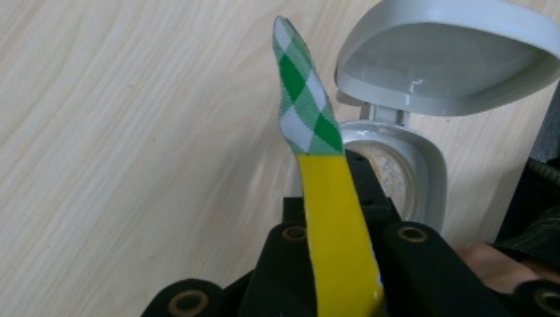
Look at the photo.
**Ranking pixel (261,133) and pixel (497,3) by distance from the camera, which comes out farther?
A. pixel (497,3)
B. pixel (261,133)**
B

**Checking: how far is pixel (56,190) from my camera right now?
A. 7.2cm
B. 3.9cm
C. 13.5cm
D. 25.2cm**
D

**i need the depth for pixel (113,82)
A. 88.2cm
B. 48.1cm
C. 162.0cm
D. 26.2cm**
D

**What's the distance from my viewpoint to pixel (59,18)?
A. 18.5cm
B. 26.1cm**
B

